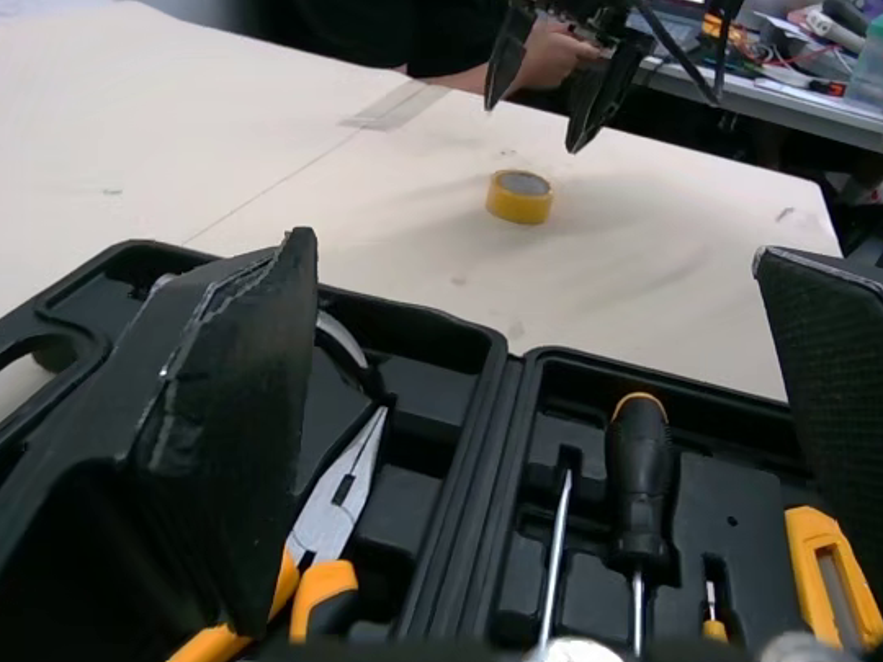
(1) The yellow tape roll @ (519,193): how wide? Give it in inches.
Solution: 1.8 inches.
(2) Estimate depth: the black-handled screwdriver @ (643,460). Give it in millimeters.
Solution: 236 millimeters.
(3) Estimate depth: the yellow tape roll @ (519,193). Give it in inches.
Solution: 18.6 inches.
